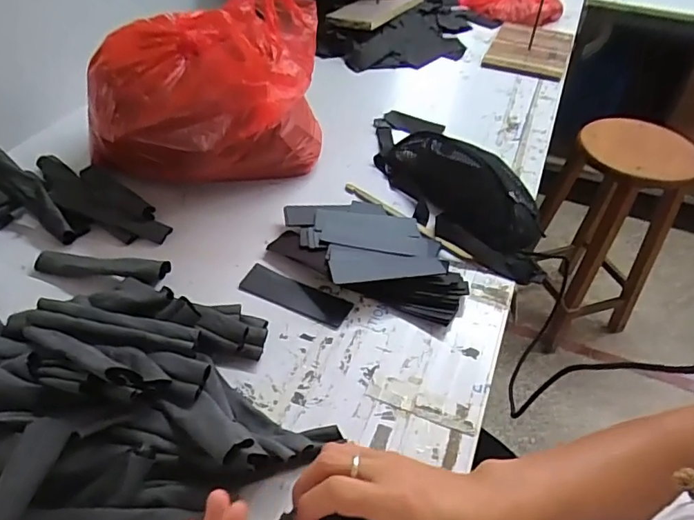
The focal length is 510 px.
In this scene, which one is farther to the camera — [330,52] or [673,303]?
[673,303]

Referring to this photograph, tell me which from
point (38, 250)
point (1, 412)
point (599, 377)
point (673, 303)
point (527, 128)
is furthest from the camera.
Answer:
point (673, 303)

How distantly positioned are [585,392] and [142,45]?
54.51 inches

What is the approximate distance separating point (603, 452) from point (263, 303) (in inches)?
16.57

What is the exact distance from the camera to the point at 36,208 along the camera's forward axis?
73.9cm

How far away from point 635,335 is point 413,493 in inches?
71.03

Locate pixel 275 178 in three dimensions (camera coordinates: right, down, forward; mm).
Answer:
(-121, -138, 869)

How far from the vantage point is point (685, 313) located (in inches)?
74.09

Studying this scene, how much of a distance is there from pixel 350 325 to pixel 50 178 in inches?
19.86

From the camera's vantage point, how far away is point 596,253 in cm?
136.7

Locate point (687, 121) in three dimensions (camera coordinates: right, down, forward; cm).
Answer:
(107.7, -44.0, 164.0)

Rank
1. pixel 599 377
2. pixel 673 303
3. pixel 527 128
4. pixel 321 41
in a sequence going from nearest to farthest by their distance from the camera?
pixel 527 128
pixel 321 41
pixel 599 377
pixel 673 303

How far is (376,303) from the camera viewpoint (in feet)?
2.22

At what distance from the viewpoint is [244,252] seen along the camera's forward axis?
74.4cm

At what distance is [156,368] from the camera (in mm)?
512

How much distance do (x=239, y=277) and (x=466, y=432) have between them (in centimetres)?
35.5

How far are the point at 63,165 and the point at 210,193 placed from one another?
25.6cm

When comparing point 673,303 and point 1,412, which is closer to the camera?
point 1,412

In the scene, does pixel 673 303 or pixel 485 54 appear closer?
pixel 485 54

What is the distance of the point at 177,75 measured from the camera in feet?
2.40

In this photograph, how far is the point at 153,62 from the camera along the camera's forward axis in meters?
0.79

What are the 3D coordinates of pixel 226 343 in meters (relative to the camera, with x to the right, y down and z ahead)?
(-0.135, 0.093, 0.569)

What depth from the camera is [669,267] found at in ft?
6.20
